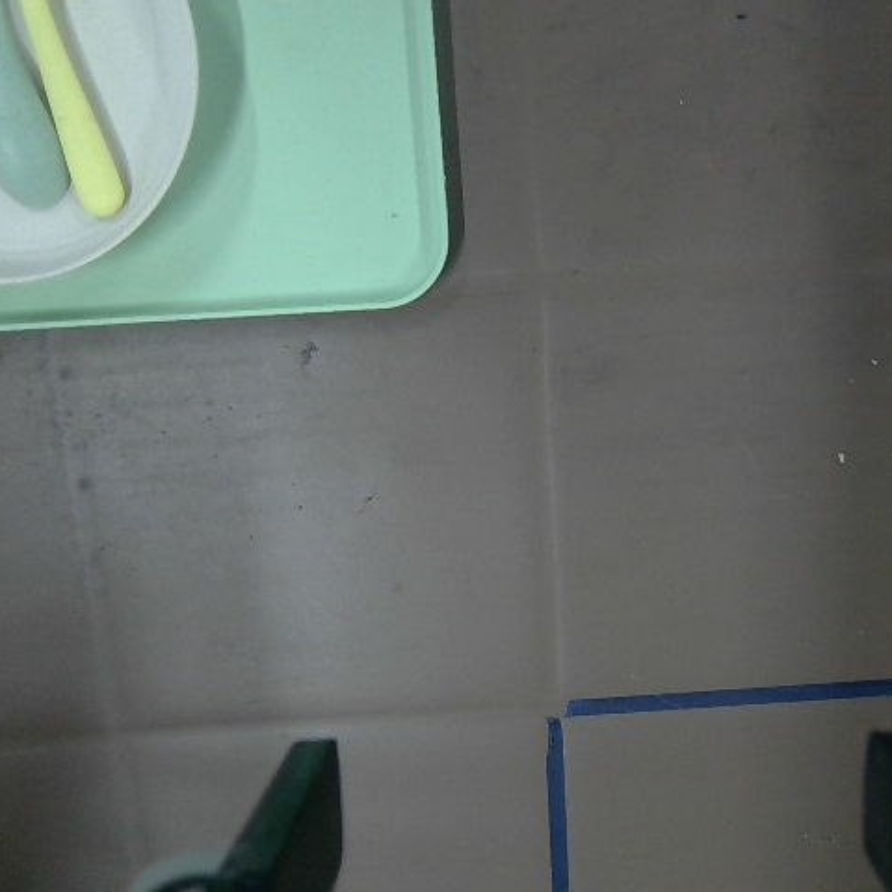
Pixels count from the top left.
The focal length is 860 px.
Prompt: Would you say the tray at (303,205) is less than 0.1 metres from the gripper's fingertips? Return a boolean.
Response: false

Prompt: Distance the end effector must still advance to draw even with the plate at (134,54), in metres?
Response: 0.267 metres

Prompt: How far must the end effector travel sideways and vertically to aim directly at the plate at (134,54), in metres?
Response: left: 0.202 metres / up: 0.217 metres

